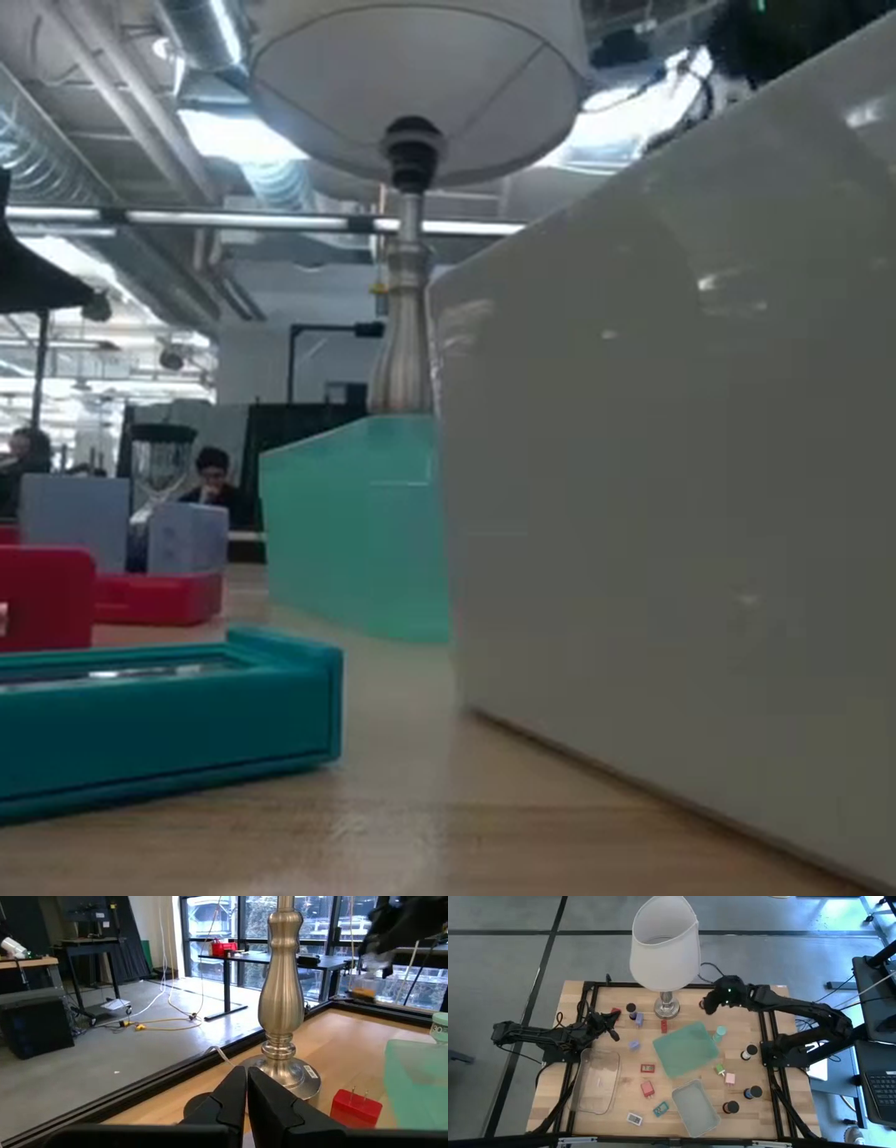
How much approach distance remains between the fingertips and the lamp stem at pixel 281,986, in centimeters?
Roughly 20.1 centimeters.
How far should the fingers shift up or down, in the wrist frame, to be in line with the lamp stem at pixel 281,986, in centimeters?
Up: 0.9 centimeters.
Should the TCP slide left or right to align with the lamp stem at pixel 281,986?
Right.
